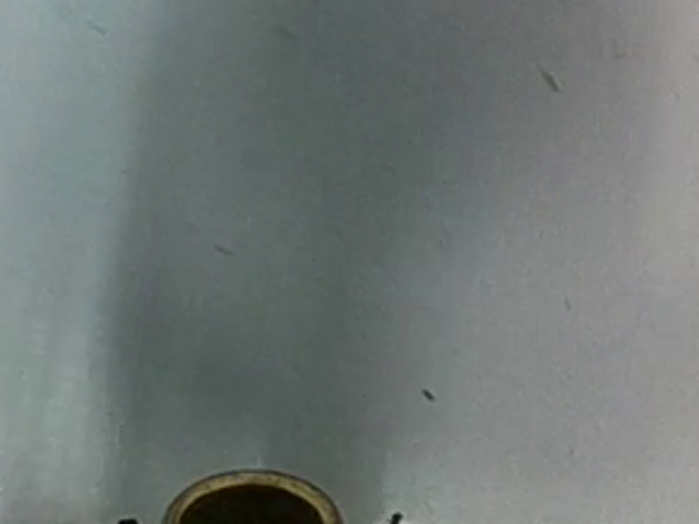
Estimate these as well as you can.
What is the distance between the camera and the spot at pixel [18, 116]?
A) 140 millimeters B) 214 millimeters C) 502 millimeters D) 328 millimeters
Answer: A) 140 millimeters
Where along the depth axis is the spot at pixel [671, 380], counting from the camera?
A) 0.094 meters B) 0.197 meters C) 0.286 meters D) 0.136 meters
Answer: D) 0.136 meters
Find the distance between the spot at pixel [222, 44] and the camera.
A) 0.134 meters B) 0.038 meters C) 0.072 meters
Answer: A) 0.134 meters
